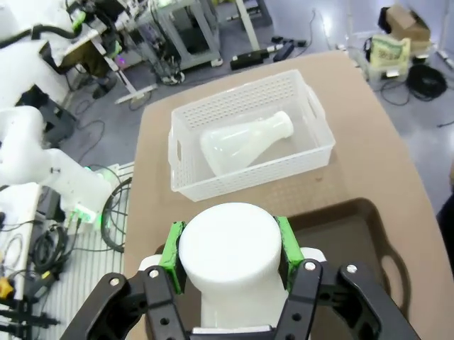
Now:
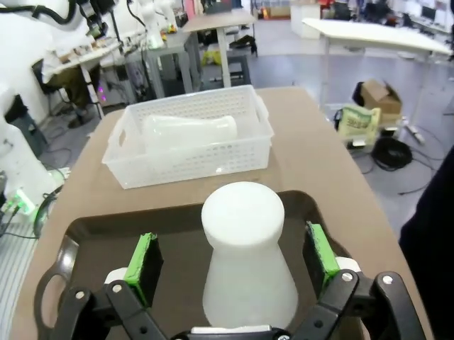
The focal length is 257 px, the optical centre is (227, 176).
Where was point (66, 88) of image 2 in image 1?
[81, 63]
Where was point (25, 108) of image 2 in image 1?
[45, 96]
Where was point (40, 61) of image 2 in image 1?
[45, 45]
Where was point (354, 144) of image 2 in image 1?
[388, 74]
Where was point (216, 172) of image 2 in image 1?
[280, 176]
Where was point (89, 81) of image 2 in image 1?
[104, 52]
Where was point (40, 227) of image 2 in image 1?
[108, 232]
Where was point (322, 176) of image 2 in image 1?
[378, 169]
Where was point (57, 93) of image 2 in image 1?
[73, 69]
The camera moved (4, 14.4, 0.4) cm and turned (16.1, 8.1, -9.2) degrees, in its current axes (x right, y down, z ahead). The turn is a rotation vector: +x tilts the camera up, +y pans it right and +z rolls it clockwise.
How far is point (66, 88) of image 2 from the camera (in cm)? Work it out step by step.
Match in image 1: (81, 63)
Lens distortion: too large to triangulate
Depth ≈ 227.1 cm
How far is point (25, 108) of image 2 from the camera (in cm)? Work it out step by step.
Match in image 1: (45, 96)
Lens distortion: too large to triangulate
Depth ≈ 224.4 cm
